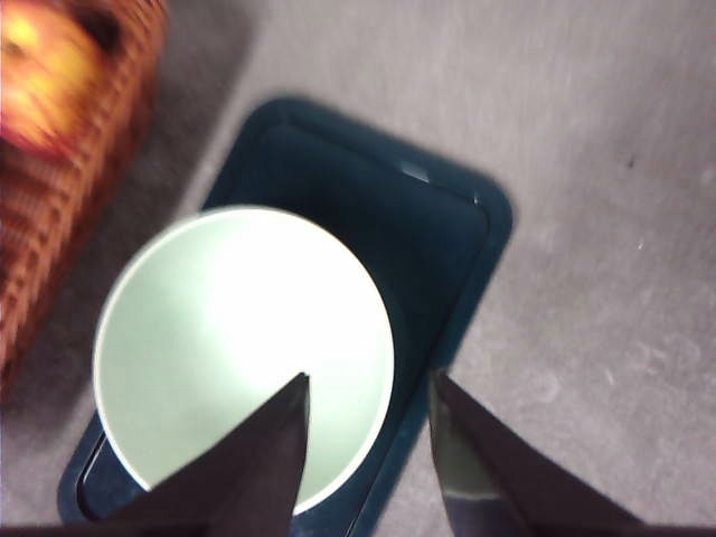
Tell me if pixel (206,18) is beyond 700 millimeters from the camera. Return a boolean. Answer: false
Measure how far pixel (326,137) and pixel (443,69) are from each other. In mm, please. Answer: 76
Range to pixel (326,137) (mm)? Answer: 284
Distance of pixel (159,433) from the lens (mm)? Answer: 235
Depth of pixel (443,69) from the viewer (mm)? Answer: 284
